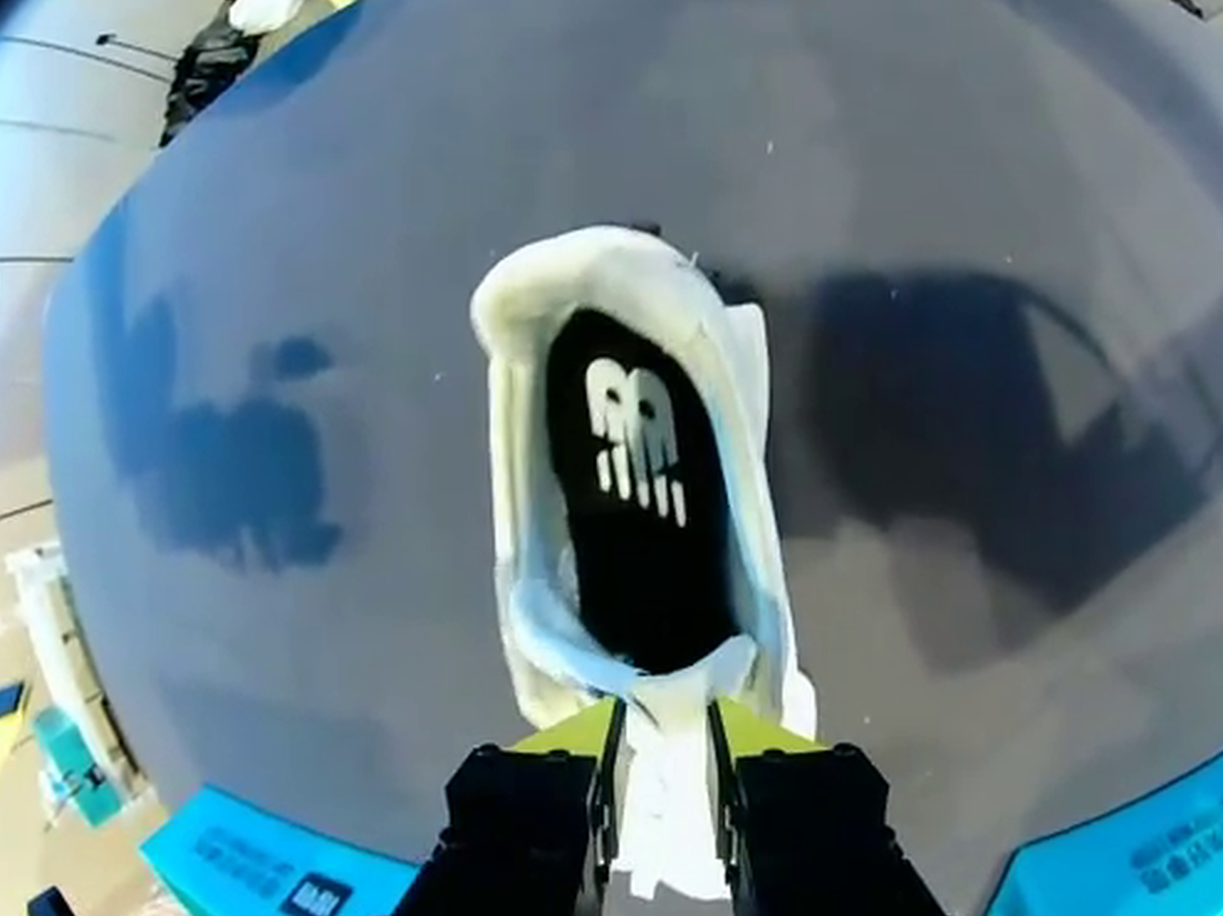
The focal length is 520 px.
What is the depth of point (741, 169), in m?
0.193
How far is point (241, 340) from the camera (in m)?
0.236
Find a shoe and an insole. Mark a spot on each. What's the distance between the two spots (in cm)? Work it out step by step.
Shoe: at (642, 592), depth ~ 19.5 cm
Insole: at (637, 469), depth ~ 18.3 cm
Difference in the image plane ~ 4.6 cm
Depth difference = 19.5 - 18.3 = 1.2 cm
Total distance = sqrt(difference in the image plane**2 + depth difference**2) = sqrt(4.6**2 + 1.2**2) = 4.8 cm
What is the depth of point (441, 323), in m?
0.221
